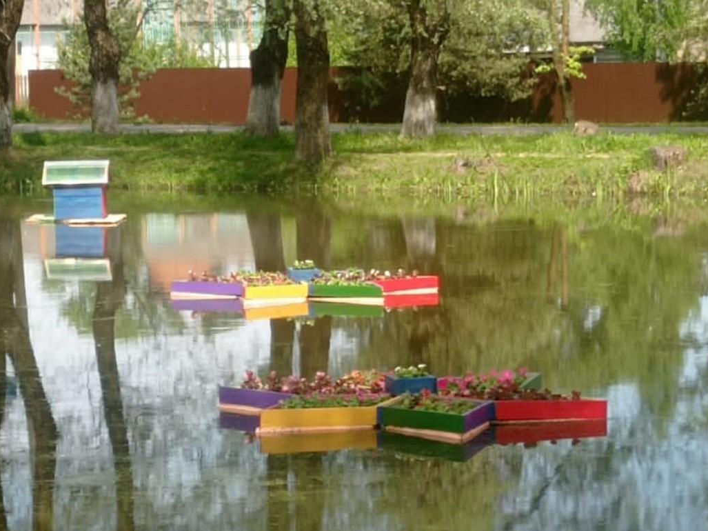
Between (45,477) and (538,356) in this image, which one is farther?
(538,356)

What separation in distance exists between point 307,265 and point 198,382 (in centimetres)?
453

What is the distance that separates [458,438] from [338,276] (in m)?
6.18

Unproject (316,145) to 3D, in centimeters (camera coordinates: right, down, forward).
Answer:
(-69, -218, 2930)

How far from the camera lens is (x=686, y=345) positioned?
13408mm

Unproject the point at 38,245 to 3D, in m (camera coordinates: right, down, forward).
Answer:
(-4.06, -0.25, 20.74)

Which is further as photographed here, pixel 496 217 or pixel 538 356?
pixel 496 217

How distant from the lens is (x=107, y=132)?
121 ft

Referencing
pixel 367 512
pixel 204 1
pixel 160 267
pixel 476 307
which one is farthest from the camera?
pixel 204 1

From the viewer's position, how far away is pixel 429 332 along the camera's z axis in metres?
14.0

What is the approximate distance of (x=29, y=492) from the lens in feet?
30.0

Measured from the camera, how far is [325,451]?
9.97 m

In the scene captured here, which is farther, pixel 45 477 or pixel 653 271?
pixel 653 271

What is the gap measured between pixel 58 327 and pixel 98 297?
1745 millimetres

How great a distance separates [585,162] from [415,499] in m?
19.5

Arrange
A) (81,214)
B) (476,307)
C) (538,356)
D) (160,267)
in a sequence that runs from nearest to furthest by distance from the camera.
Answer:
(538,356) < (476,307) < (160,267) < (81,214)

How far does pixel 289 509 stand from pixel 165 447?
1.65 metres

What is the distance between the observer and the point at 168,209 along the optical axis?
2588 cm

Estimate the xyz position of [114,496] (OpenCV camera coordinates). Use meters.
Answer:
(-1.35, 1.30, 9.04)

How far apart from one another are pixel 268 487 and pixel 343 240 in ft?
39.2

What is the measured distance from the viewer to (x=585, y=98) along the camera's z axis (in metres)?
48.0

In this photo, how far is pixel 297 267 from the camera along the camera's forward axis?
54.3 ft

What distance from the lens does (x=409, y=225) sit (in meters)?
22.8
